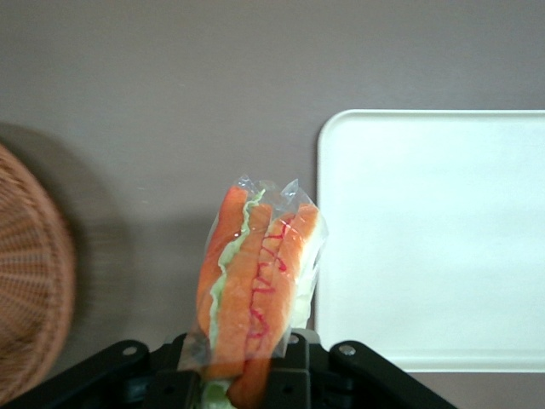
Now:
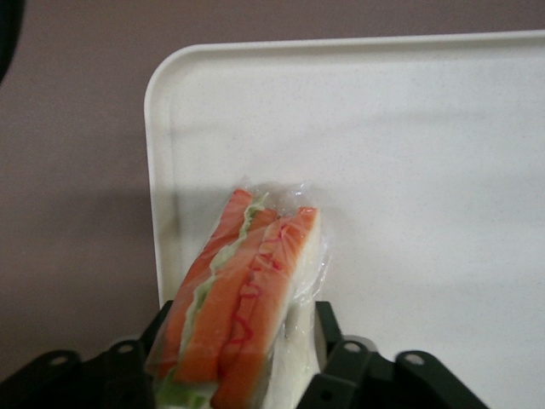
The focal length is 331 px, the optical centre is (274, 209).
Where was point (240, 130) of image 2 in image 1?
[370, 157]
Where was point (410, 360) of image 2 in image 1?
on the gripper
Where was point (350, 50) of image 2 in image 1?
[436, 114]
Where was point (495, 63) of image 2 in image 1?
[514, 124]
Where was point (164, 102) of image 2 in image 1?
[328, 139]
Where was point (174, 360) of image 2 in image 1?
on the gripper
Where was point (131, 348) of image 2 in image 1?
on the gripper
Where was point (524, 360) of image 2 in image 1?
[530, 296]
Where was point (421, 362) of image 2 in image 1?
on the gripper
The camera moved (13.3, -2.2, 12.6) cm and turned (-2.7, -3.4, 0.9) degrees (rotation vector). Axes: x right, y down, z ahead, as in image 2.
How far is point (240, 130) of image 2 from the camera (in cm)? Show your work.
Same point in image 1: (370, 157)
Lens distortion: small
With the camera's turn undone = (370, 157) rotated by (2.7, 3.4, -0.9) degrees = (392, 138)
Shift in x = 392 - 240 = 152 px
Pixels from centre = 392 - 274 = 118 px
Depth = (focal length × move right - pixels from centre × move ahead) / shift = (331 × 13.3 - 118 × 12.6) / 152 = (4402.3 - 1486.8) / 152 = 2915.5 / 152 = 19.2 cm
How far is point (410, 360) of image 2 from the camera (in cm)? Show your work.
Same point in image 1: it moves with the camera, so can't triangulate
Depth by eye ≈ 10.3 cm
